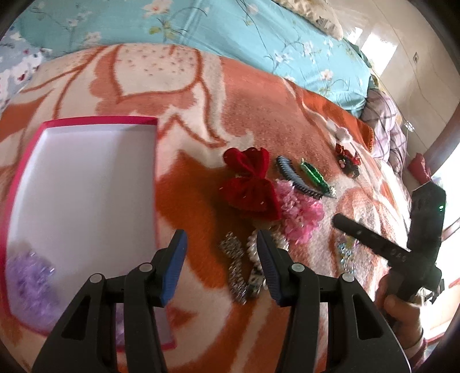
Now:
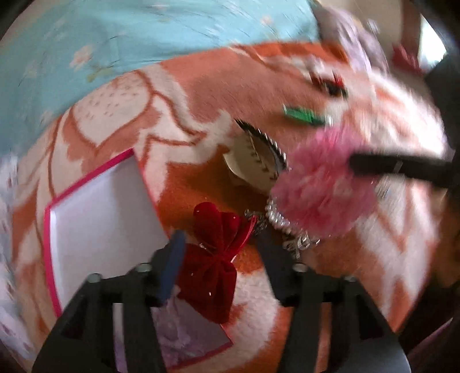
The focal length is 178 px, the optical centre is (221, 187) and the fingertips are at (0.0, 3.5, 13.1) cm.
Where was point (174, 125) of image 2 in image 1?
[202, 119]
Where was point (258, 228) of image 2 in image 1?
[234, 253]
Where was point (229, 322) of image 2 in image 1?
[175, 324]
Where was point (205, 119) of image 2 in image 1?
[231, 131]
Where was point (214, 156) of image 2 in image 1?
[223, 168]
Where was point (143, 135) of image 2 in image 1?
[170, 111]
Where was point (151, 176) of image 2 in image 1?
[160, 154]
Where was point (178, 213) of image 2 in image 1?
[171, 202]
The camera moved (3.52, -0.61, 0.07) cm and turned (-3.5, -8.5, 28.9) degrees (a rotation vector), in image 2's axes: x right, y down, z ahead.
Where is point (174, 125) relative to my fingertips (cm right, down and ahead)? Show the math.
In image 1: (202, 119)
Lens distortion: small
With the camera's turn undone = (202, 119) rotated by (3.5, 8.5, -28.9) degrees = (194, 119)
Disparity in x = 194 - 174 = 20 px
Pixels from centre = 194 - 221 = -27 px
Depth = (focal length · move right - pixels from centre · move ahead) / disparity = (178 · 3.52 - (-27) · 0.07) / 20 = (626.56 - (-1.89)) / 20 = 628.45 / 20 = 31.4 cm
Right of the camera ≈ -8.8 cm
Down from the camera ≈ -11.9 cm
Offset = (right, down, depth) - fingertips = (-8.8, -11.9, 31.4) - (0.0, 3.5, 13.1) = (-8.8, -15.4, 18.3) cm
Between the fingers? no
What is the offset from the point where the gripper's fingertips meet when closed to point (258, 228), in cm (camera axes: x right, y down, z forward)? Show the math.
In image 1: (234, 253)
Lens distortion: small
With the camera's turn undone = (234, 253) rotated by (3.5, 8.5, -28.9) degrees = (288, 222)
Disparity in x = 288 - 258 = 30 px
Pixels from centre = 288 - 221 = 67 px
Depth = (focal length · move right - pixels from centre · move ahead) / disparity = (178 · 3.52 - 67 · 0.07) / 30 = (626.56 - 4.69) / 30 = 621.87 / 30 = 20.7 cm
Right of the camera ≈ 4.5 cm
Down from the camera ≈ 5.0 cm
Offset = (right, down, depth) - fingertips = (4.5, 5.0, 20.7) - (0.0, 3.5, 13.1) = (4.5, 1.5, 7.6) cm
Between the fingers? no
